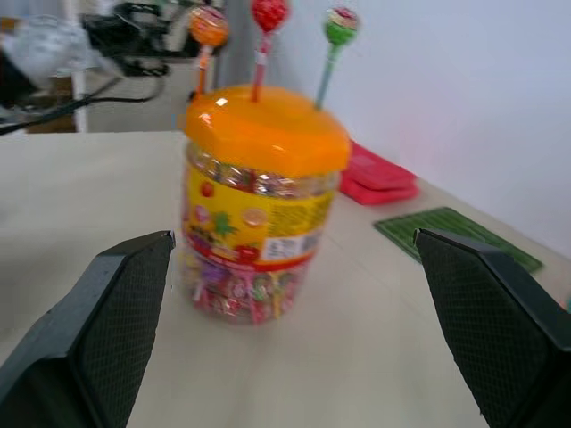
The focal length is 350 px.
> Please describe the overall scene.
A clear jar with an orange lid and a colourful label stands on a pale table, with lollipops protruding from its top. Behind it lie a folded red cloth and a flat green item near a plain light wall. Two dark gripper fingers are visible in the foreground, and blurred robotic equipment appears in the upper left.
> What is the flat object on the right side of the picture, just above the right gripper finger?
It is a flat, green, rectangular item with a textured surface.
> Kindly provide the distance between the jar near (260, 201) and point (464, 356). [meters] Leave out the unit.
0.210
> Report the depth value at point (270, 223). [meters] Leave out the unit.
0.287
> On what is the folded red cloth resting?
On the pale tabletop.
